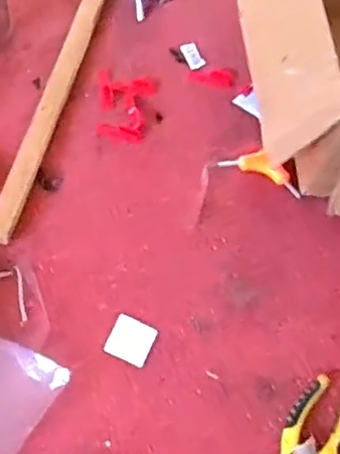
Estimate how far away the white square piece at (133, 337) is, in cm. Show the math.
Endpoints: (110, 331), (151, 351)
Physical span ≈ 4.8 cm
Span in pixels = √((151 - 110)² + (351 - 331)²) = 46 px
Focal length ≈ 610 px
Depth = focal length · physical span / span in pixels = 610 · 4.8 / 46 = 63.7 cm
